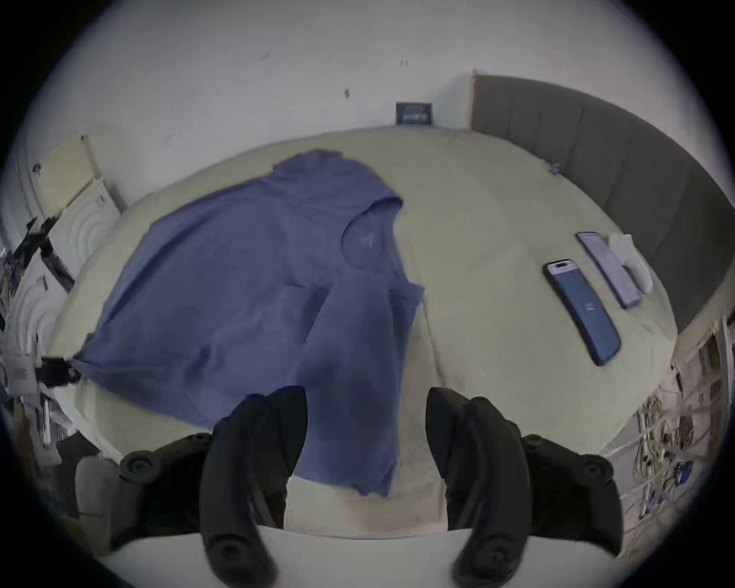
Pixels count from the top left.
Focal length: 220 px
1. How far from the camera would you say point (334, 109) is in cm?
74.7
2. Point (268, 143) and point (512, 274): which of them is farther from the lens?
point (268, 143)
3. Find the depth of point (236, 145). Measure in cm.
77.6
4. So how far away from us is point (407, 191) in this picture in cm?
32.9
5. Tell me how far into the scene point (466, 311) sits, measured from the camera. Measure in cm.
19.7
